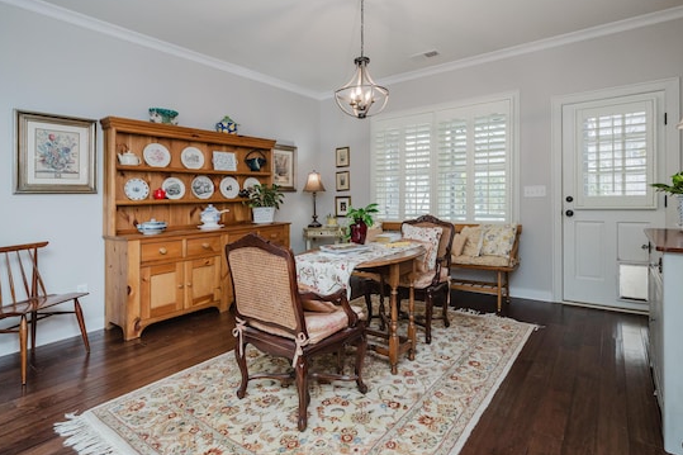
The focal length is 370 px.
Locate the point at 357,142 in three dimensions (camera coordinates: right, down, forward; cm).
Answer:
(26, -131, 560)

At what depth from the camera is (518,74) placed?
411 cm

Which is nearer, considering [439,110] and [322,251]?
[322,251]

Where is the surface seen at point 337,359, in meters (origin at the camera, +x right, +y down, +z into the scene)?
(-0.02, 0.93, 2.67)

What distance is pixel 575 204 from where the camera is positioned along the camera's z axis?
3844 mm

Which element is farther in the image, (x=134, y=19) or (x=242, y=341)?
(x=134, y=19)

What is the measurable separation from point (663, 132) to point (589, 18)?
131 centimetres

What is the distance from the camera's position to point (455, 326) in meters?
3.40

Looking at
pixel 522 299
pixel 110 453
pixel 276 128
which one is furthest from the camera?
pixel 276 128

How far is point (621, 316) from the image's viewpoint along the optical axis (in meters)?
3.55

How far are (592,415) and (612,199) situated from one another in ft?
8.26

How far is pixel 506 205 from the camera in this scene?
430 centimetres

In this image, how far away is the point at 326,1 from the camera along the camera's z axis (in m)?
3.13

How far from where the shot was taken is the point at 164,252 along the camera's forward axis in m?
3.58

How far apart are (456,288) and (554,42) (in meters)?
2.92

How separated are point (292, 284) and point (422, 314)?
214cm

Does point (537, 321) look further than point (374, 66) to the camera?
No

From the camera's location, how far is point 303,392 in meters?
1.95

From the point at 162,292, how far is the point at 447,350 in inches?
103

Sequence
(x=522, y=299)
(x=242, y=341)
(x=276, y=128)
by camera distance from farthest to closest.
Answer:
(x=276, y=128)
(x=522, y=299)
(x=242, y=341)

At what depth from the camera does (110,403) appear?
2313mm

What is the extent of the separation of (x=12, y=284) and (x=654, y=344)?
15.0 ft

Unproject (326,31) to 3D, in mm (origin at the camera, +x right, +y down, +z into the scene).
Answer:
(-148, -1999, 3665)
